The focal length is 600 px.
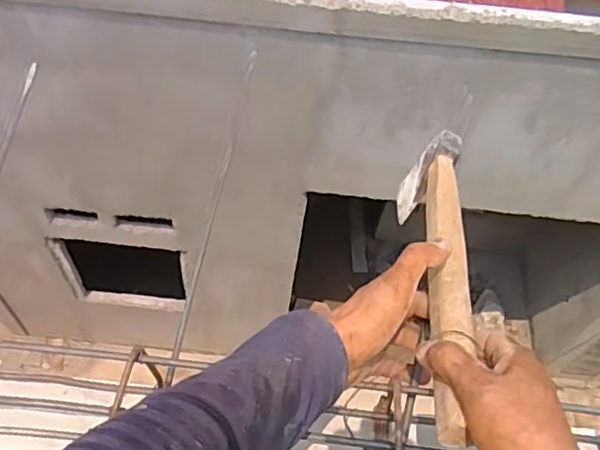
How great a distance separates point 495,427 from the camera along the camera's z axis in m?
0.38

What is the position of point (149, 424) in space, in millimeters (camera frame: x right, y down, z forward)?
(-79, 104, 309)

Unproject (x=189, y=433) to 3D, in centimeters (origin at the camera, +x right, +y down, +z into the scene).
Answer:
(-5.9, 11.3, 32.0)

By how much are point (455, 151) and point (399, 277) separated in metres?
0.20

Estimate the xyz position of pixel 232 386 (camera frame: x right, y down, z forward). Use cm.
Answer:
(-4.1, 9.8, 36.1)

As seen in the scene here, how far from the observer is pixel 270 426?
370mm

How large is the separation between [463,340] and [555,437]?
9.7 centimetres

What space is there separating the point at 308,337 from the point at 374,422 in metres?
0.18

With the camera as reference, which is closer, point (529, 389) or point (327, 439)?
point (529, 389)

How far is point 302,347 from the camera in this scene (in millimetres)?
403

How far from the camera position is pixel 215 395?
0.35 metres

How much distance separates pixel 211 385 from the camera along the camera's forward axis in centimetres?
35.6

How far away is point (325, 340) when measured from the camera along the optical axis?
1.383 ft

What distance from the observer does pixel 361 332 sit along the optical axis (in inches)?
17.25

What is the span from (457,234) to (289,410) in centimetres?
23.7

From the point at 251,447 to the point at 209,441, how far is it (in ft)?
0.12

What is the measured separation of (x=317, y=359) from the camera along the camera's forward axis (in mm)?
406

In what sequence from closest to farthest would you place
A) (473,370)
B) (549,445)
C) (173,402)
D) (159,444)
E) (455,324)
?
1. (159,444)
2. (173,402)
3. (549,445)
4. (473,370)
5. (455,324)

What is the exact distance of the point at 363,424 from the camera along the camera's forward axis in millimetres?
553

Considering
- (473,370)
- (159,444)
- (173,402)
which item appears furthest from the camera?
(473,370)

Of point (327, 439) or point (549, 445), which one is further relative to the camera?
point (327, 439)

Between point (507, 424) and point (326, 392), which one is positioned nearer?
point (507, 424)

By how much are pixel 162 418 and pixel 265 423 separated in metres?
0.07
